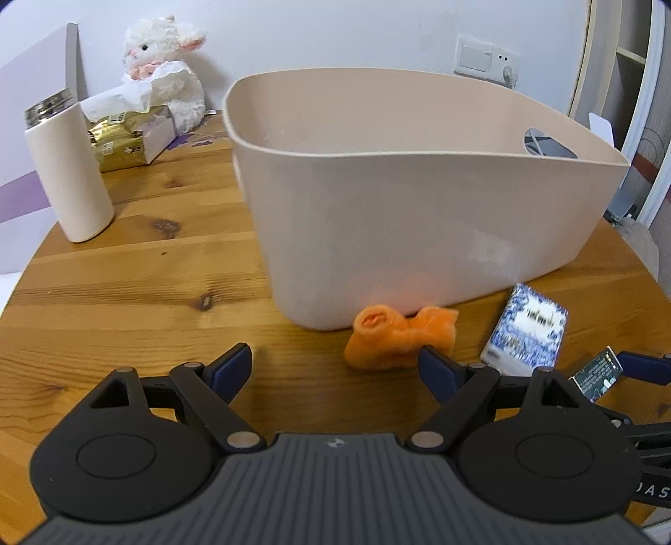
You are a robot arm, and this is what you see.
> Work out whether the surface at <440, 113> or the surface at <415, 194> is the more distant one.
surface at <440, 113>
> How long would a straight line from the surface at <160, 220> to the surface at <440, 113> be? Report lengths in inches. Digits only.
12.3
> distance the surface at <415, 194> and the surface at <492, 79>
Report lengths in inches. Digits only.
26.7
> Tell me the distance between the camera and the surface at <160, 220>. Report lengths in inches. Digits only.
10.7
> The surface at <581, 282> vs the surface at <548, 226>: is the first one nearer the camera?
no
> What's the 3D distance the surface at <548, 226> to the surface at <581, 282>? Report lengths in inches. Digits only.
5.0
